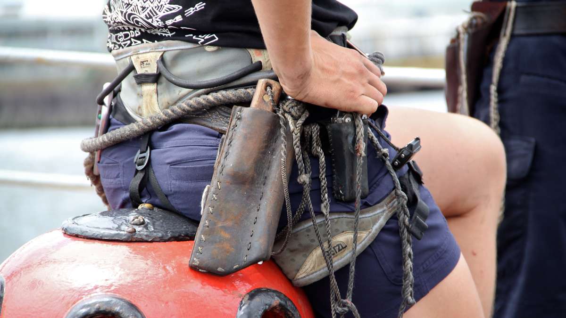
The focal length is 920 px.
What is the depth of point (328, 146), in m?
1.118
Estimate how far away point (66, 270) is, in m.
1.004
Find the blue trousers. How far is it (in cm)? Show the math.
Position in the image: (373, 265)
Edges: (107, 149), (449, 270)
Apparent size = sqrt((449 - 107)^2 + (270 - 149)^2) = 363 px
Actual size: about 44.5 cm
Depth = focal length * actual size / apparent size = 920 * 44.5 / 363 = 112.8 cm
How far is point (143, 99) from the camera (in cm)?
115.7
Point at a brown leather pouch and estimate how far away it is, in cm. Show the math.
Position in the image: (244, 190)
Edges: (223, 273), (271, 81)
Apparent size = sqrt((271 - 223)^2 + (273 - 81)^2) = 198 px
Actual size: about 22.6 cm
Depth = focal length * actual size / apparent size = 920 * 22.6 / 198 = 105.0 cm
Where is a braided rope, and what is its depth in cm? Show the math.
Position in the image: (167, 117)
Edges: (80, 148), (253, 88)
Apparent size = sqrt((253 - 80)^2 + (148 - 88)^2) = 183 px
Actual size: about 22.3 cm
Depth = focal length * actual size / apparent size = 920 * 22.3 / 183 = 112.1 cm
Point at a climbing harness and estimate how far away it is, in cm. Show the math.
Position in the image: (302, 153)
Edges: (104, 91), (418, 238)
Apparent size = sqrt((418 - 104)^2 + (238 - 91)^2) = 347 px
Actual size: about 41.5 cm
Depth = focal length * actual size / apparent size = 920 * 41.5 / 347 = 110.0 cm
